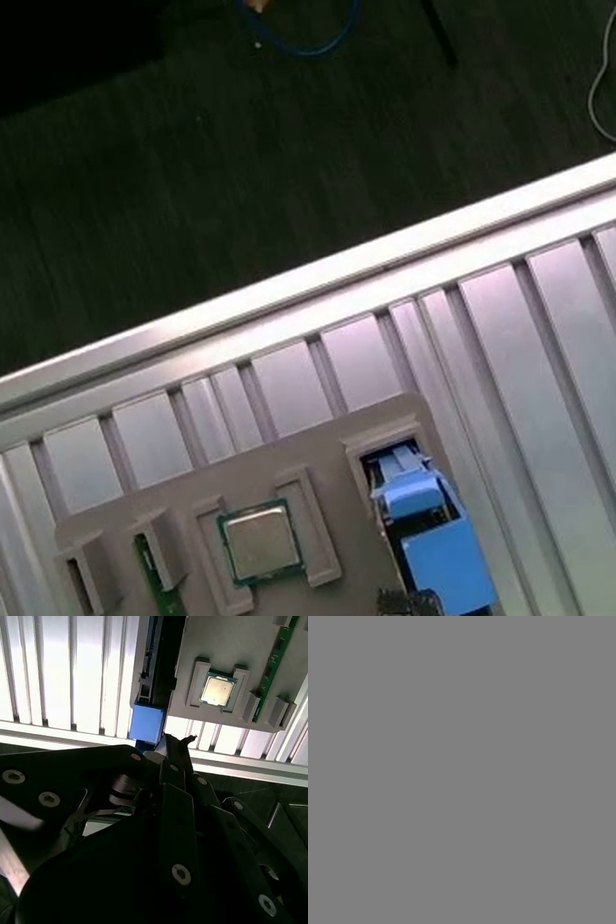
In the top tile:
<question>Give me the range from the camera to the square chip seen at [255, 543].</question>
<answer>About 32.4cm</answer>
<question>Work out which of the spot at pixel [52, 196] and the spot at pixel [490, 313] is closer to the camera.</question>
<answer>The spot at pixel [490, 313]</answer>
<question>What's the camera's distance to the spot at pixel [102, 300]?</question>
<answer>About 122.4cm</answer>
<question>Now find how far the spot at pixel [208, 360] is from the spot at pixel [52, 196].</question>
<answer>About 101.4cm</answer>
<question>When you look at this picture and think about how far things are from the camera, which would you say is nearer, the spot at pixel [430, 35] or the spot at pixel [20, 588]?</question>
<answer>The spot at pixel [20, 588]</answer>
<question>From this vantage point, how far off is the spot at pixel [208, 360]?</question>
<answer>About 35.7cm</answer>
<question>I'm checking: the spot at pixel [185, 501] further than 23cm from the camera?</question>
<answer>Yes</answer>
